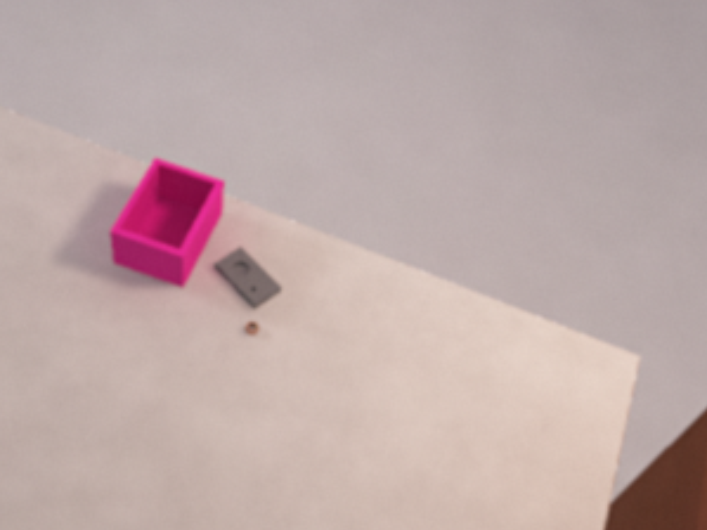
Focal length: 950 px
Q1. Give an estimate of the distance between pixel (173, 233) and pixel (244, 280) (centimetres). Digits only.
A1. 10

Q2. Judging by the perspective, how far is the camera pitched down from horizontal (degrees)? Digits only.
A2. 55

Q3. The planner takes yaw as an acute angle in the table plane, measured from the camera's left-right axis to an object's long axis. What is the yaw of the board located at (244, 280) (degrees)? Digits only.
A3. 47

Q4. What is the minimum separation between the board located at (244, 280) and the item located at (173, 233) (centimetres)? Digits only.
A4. 2

